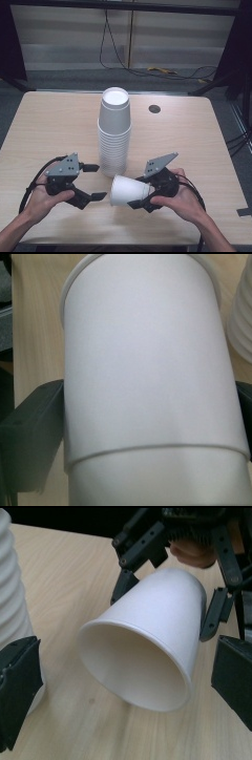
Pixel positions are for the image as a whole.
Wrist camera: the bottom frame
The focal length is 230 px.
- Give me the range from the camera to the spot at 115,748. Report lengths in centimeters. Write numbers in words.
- Nineteen centimetres.
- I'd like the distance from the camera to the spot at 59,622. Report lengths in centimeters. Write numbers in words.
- Thirty centimetres.
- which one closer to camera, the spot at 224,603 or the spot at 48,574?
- The spot at 224,603.
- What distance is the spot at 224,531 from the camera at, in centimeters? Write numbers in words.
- Seventeen centimetres.
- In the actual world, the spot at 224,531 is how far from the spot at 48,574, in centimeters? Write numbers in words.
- Twenty-nine centimetres.
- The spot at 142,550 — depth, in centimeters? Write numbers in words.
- Nineteen centimetres.
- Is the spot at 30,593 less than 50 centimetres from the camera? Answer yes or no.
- Yes.
